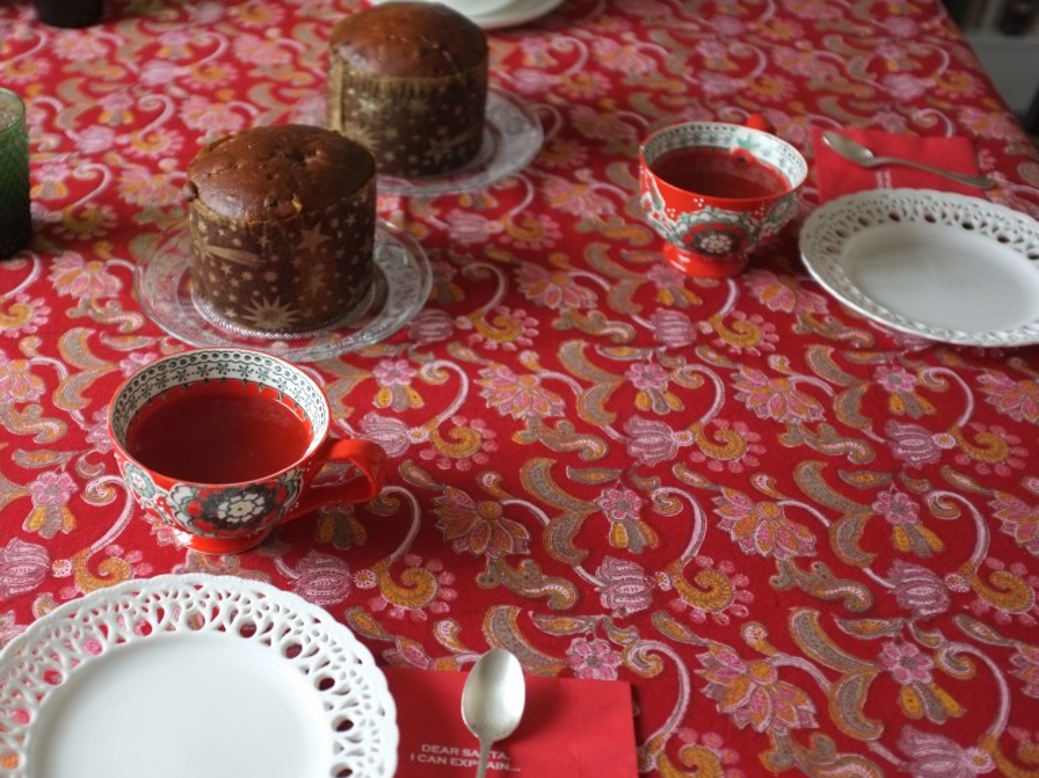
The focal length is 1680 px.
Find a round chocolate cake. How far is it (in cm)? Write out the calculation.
Position in the image: (281, 228)
Edge pixels: (267, 331), (295, 125)
Size in the image = sqrt((295 - 267)**2 + (331 - 125)**2) = 208 px
True size ~ 12.5 cm
Distance from the camera = focal length * true size / size in the image = 1680 * 12.5 / 208 = 101.0 cm
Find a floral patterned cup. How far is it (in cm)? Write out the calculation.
Position in the image: (231, 446)
Edge pixels: (109, 420), (381, 476)
Size in the image = sqrt((381 - 109)**2 + (476 - 420)**2) = 278 px
True size ~ 14.7 cm
Distance from the camera = focal length * true size / size in the image = 1680 * 14.7 / 278 = 88.8 cm
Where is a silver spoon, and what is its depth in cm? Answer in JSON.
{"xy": [487, 728], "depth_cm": 81.1}
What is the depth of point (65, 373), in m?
1.011
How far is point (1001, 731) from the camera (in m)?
0.816
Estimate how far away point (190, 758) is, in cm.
79.1
